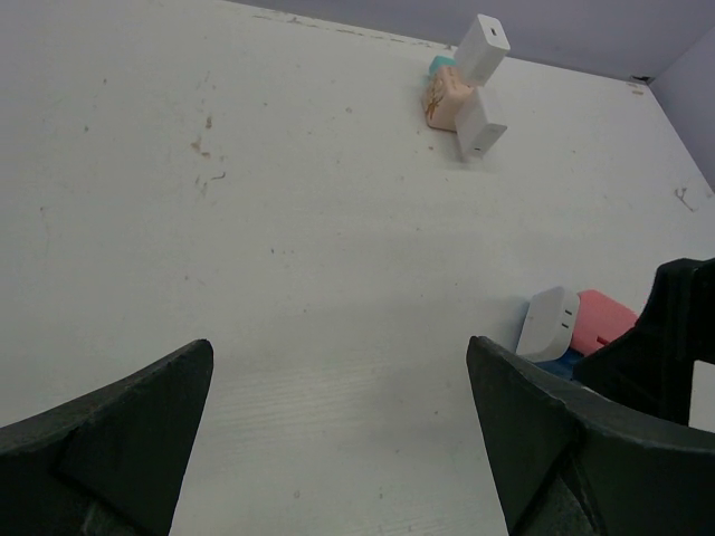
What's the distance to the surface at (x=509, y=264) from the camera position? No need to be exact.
49 centimeters
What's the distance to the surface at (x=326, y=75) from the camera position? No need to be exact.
53 centimeters
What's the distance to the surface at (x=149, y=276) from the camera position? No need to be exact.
35 centimeters
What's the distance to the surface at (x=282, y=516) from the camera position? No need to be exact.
30 centimeters
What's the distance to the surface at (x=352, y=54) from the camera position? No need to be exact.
56 centimeters
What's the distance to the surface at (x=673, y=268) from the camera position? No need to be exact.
22 centimeters
